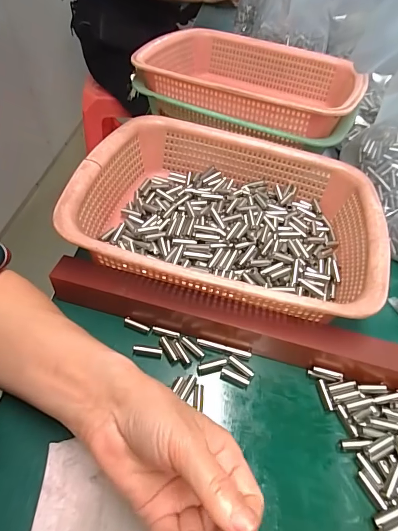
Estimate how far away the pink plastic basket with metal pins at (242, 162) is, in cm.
37.0
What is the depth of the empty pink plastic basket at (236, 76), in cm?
52.0
